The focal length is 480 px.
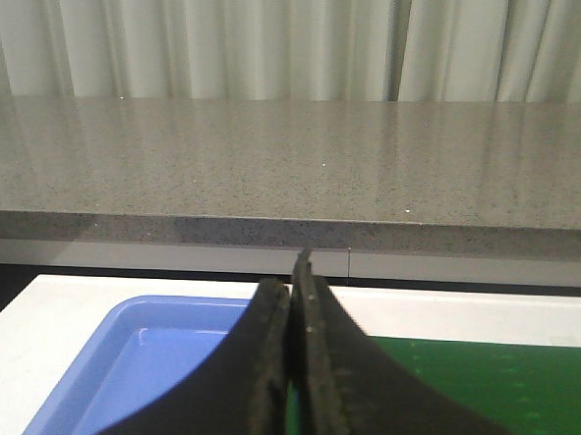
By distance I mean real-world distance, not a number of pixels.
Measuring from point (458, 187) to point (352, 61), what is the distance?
557 millimetres

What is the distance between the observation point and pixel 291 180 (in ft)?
2.31

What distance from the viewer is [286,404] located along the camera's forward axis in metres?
0.10

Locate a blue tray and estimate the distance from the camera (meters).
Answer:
(144, 361), 0.512 meters

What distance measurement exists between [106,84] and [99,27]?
13.5 centimetres

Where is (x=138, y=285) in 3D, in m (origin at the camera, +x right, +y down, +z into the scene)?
(-0.200, 0.089, 0.640)

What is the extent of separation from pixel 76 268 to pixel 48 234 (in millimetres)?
61

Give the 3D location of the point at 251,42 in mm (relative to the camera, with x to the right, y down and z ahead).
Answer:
(-90, -400, 1090)

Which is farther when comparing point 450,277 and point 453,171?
point 453,171

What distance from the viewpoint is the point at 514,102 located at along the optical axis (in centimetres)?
109.4

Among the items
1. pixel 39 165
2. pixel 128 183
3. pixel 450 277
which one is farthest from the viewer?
pixel 39 165

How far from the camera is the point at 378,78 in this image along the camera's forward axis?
1.10m

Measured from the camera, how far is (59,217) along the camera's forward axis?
624 millimetres

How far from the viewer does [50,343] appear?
1.771 ft

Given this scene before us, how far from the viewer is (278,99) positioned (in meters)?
1.16

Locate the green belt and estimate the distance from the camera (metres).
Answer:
(487, 387), 0.388 metres

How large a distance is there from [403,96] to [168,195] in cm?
68.3

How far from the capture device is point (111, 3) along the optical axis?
3.614 feet

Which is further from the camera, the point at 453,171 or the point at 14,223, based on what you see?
the point at 453,171
